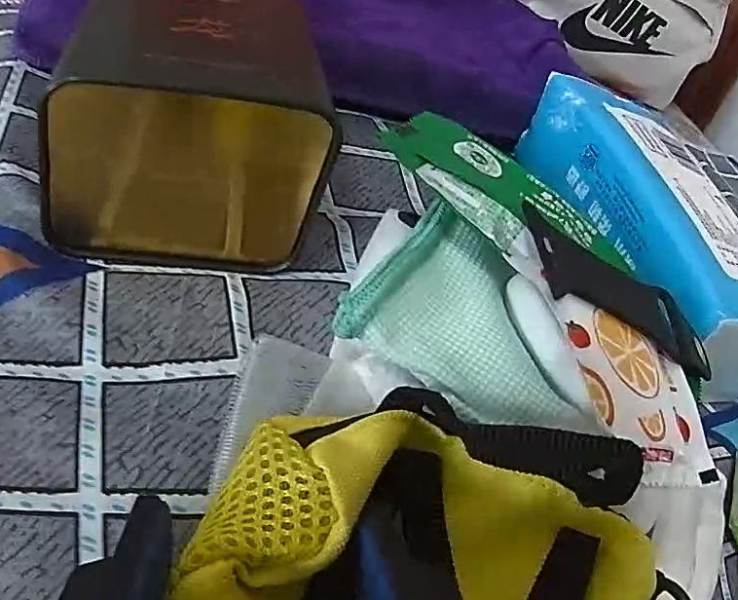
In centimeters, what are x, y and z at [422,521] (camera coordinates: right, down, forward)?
(1.2, 4.4, 11.4)

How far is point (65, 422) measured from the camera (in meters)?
0.13

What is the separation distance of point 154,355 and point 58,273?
4.0cm

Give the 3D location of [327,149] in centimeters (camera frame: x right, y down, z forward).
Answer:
(-1.0, -4.1, 15.8)

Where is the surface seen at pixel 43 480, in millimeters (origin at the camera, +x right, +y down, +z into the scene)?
(-73, 40, 116)

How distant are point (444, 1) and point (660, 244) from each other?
1.004ft

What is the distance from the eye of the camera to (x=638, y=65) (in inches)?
20.30

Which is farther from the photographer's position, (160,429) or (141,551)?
(160,429)

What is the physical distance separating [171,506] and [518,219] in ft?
0.37

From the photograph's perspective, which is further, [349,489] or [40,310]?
[40,310]

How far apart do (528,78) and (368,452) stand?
36.7 cm

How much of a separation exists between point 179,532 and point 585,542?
3.61 inches

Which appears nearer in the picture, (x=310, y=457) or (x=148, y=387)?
(x=310, y=457)

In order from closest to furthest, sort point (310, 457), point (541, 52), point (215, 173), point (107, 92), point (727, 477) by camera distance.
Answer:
point (310, 457)
point (107, 92)
point (215, 173)
point (727, 477)
point (541, 52)

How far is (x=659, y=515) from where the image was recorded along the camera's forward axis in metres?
0.15

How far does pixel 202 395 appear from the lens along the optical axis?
149 mm

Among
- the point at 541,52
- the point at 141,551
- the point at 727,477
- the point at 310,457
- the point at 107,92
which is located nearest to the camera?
the point at 141,551

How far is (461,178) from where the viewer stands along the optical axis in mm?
161

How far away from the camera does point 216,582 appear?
9.5cm

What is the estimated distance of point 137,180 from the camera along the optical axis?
0.502 ft

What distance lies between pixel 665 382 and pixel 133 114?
0.15 metres

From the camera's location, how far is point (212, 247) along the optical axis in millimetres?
178

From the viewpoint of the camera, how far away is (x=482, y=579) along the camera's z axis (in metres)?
0.11
